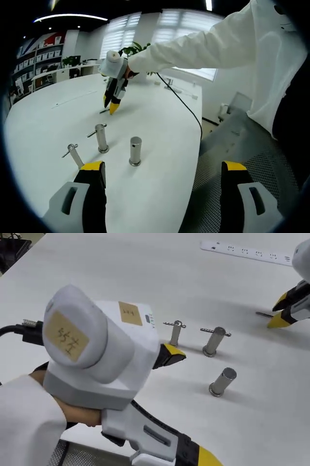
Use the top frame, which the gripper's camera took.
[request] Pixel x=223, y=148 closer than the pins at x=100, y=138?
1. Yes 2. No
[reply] 2
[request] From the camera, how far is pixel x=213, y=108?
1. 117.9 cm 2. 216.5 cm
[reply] 2
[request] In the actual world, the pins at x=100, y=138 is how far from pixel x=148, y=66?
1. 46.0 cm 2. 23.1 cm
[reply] 2
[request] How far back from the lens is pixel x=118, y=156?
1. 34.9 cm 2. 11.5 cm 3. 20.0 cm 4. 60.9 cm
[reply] 3
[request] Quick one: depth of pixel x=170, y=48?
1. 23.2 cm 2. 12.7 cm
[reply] 1
